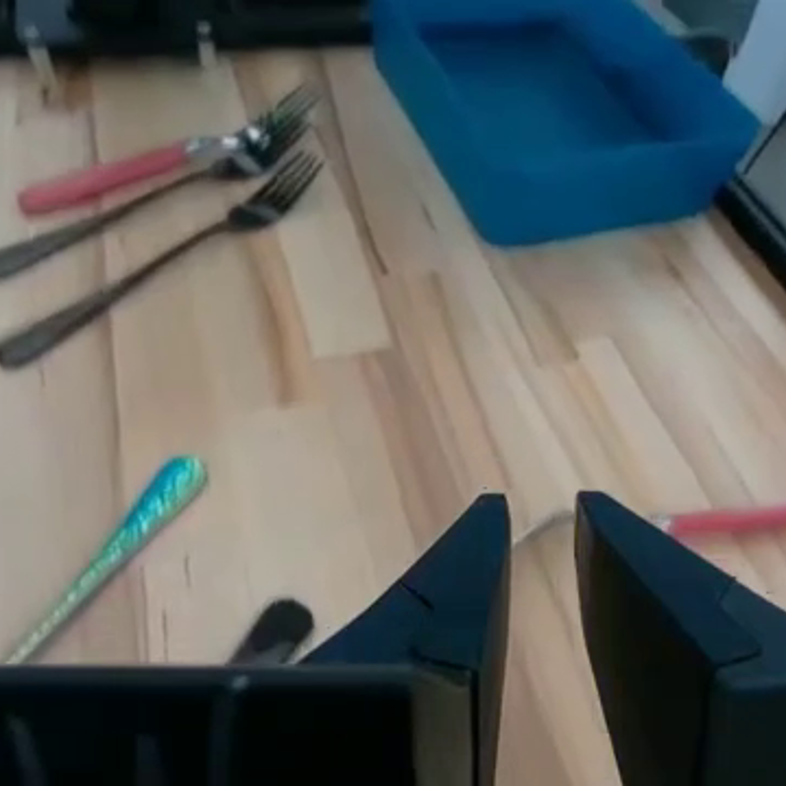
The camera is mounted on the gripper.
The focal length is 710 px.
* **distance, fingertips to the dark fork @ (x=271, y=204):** 36.2 cm
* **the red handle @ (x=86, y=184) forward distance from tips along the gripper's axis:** 32.2 cm
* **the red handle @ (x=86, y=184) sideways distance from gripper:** 23.8 cm to the left
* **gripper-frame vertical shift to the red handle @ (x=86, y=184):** 2.9 cm up
